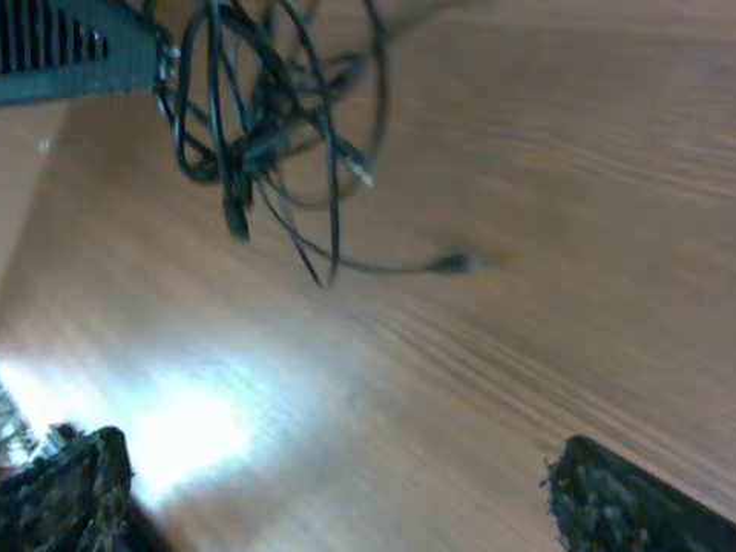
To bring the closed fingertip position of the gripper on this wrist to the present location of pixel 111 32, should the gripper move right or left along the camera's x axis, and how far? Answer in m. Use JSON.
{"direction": "left", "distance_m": 0.076}

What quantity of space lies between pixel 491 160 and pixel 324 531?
0.329 m

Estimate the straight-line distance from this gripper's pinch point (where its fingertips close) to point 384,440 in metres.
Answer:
0.314

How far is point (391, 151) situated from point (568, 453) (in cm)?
37.4

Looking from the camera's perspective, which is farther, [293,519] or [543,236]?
[293,519]

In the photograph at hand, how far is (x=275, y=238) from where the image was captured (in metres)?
0.499

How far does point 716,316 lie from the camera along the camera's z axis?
29.2 cm

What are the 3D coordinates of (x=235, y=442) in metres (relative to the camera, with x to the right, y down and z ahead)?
(-0.130, 0.163, 0.481)

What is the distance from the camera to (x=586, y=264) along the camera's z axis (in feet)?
1.099

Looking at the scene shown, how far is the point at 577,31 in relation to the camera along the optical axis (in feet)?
1.202

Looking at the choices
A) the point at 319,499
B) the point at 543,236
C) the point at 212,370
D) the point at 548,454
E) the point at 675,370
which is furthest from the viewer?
the point at 212,370

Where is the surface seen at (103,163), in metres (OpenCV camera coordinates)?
(-0.397, -0.169, 0.727)

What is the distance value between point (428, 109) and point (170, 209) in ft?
1.159

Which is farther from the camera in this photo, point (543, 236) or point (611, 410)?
point (543, 236)

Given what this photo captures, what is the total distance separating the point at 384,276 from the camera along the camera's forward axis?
42.0 centimetres

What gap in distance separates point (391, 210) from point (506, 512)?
24.4 cm

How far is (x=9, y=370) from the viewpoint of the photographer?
780 mm

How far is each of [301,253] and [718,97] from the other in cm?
33.6

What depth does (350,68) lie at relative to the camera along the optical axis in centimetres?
48.3

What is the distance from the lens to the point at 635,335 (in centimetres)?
31.2

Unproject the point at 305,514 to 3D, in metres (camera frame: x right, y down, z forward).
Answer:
(-0.053, 0.204, 0.422)

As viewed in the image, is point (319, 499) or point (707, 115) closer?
point (707, 115)

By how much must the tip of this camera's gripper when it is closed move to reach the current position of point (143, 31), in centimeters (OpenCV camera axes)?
(-6.6, -11.1, 5.7)

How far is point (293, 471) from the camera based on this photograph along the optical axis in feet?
1.433

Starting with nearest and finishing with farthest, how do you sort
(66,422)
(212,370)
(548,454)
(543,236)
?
1. (548,454)
2. (543,236)
3. (212,370)
4. (66,422)

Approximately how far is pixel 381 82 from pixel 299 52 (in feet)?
0.410

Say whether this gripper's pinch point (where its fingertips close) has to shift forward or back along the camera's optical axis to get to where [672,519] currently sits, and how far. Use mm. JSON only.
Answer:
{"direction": "back", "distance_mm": 30}
